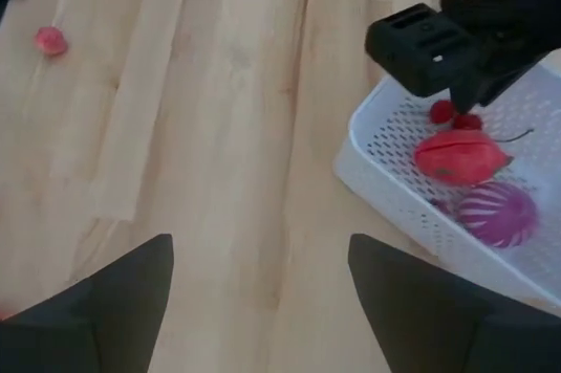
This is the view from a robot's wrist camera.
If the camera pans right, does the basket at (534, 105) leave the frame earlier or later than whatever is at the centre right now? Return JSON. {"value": "later"}
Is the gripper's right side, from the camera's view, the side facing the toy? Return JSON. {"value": "yes"}
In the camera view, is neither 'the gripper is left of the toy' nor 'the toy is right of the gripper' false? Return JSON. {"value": "yes"}
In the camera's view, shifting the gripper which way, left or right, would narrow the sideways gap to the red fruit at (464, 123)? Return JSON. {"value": "right"}
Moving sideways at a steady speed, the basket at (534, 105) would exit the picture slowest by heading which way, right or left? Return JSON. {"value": "left"}
